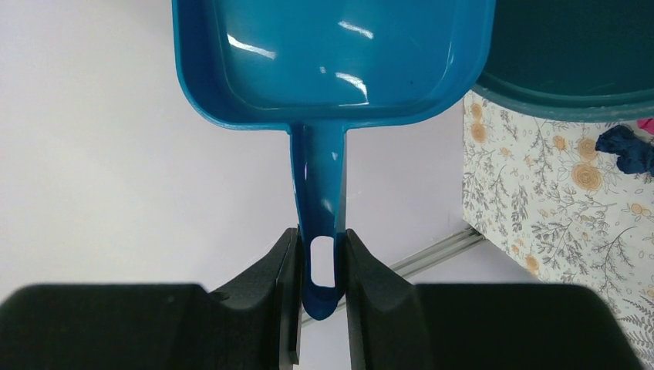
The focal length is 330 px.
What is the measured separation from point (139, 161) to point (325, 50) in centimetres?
43.6

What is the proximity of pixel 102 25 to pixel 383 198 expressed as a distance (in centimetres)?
50.6

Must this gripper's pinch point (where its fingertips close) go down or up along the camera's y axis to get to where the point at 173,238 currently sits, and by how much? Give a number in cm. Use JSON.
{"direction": "down", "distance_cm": 6.4}

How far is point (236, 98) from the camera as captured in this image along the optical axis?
13.8 cm

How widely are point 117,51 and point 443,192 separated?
24.29 inches

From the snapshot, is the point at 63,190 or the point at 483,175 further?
the point at 483,175

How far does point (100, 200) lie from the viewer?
0.48 metres

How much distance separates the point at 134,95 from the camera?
43.3 centimetres

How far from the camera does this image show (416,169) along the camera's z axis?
0.65 m

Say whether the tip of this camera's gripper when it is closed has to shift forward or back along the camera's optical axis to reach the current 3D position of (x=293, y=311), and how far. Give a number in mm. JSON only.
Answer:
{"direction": "back", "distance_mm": 36}

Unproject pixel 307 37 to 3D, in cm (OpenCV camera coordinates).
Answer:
(-0.8, -5.9, 12.9)

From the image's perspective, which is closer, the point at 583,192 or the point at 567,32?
the point at 567,32

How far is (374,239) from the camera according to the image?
69.3 centimetres

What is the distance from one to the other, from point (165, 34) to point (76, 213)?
0.29 metres

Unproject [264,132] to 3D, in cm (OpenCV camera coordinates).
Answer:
(-9.9, -8.6, 50.9)

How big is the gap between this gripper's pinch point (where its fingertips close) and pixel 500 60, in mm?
125

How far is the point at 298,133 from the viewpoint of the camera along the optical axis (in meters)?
0.12

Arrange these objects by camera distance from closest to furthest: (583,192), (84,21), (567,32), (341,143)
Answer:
(341,143)
(567,32)
(84,21)
(583,192)

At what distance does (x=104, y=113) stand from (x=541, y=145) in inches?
24.12

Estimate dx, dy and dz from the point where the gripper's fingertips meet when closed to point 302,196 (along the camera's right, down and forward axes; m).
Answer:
(-0.008, -0.016, -0.024)

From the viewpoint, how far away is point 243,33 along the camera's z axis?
0.438ft

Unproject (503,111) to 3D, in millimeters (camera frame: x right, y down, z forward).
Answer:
(281, -124, 529)

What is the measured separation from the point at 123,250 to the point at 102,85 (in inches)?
10.10

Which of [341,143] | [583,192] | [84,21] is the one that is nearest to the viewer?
[341,143]

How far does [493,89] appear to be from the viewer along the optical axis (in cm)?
16.2

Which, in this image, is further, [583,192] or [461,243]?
[461,243]

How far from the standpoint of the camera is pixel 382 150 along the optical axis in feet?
1.97
